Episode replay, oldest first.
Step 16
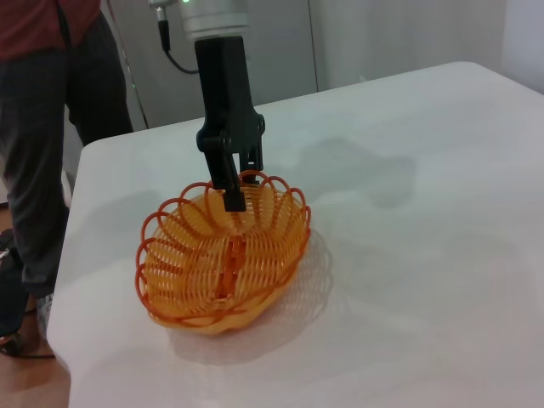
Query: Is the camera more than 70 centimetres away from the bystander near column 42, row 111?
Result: Yep.
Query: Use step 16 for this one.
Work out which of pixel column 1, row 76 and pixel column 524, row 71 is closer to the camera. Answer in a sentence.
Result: It's pixel column 524, row 71.
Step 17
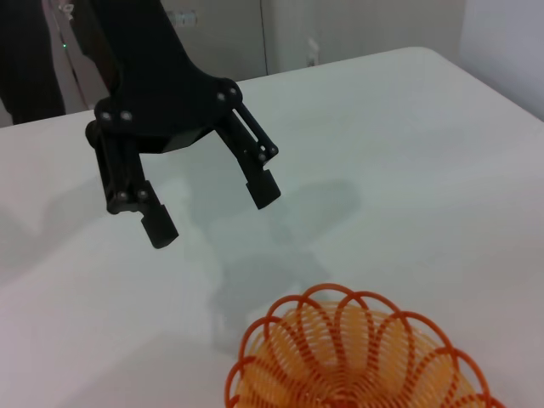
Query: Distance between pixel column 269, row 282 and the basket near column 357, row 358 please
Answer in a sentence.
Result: I get 11.5 centimetres.
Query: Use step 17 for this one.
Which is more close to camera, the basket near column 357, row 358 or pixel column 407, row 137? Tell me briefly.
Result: Closer: the basket near column 357, row 358
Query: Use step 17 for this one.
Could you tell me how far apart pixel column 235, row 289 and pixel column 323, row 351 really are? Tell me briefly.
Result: Around 11.0 centimetres.
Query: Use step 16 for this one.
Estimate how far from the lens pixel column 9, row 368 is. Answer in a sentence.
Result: The camera is 133.3 centimetres from pixel column 9, row 368.
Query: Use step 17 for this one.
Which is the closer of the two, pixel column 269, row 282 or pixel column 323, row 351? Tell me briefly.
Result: pixel column 323, row 351
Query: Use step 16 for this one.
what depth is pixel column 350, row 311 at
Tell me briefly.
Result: Maybe 39.7 centimetres.
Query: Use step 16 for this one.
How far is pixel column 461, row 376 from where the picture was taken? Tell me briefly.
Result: About 34.0 centimetres from the camera.
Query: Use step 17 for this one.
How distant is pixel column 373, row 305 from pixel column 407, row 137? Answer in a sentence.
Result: I'd say 24.6 centimetres.
